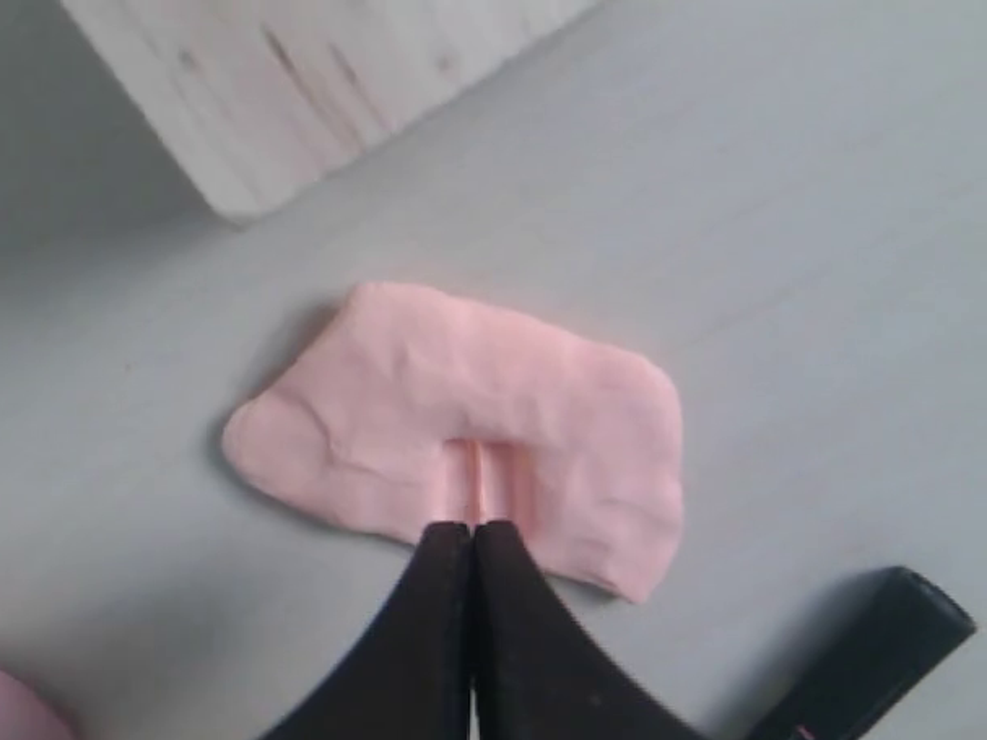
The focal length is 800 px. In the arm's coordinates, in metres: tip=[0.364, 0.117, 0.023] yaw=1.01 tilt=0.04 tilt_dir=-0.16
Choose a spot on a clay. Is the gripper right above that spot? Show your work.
Clay: pixel (436, 405)
Going straight down, the gripper lands at: (467, 471)
Offset right in the picture ≈ -0.006 m
Offset up in the picture ≈ 0.014 m
Picture right, in the arm's axes = (cos(yaw), sin(yaw)) = (cos(1.01), sin(1.01)) = (0.532, 0.847)
Picture up, in the arm's axes = (-sin(yaw), cos(yaw)) = (-0.847, 0.532)
Move = offset right × picture right + offset up × picture up = -0.006 × (0.532, 0.847) + 0.014 × (-0.847, 0.532) = (-0.015, 0.002) m
Target = tip + move = (0.364, 0.117) + (-0.015, 0.002) = (0.349, 0.119) m
Distance to move = √((-0.015)² + 0.002²) = 0.015 m
Lined up (within 0.02 m)? 0.015 < 0.02, so yes
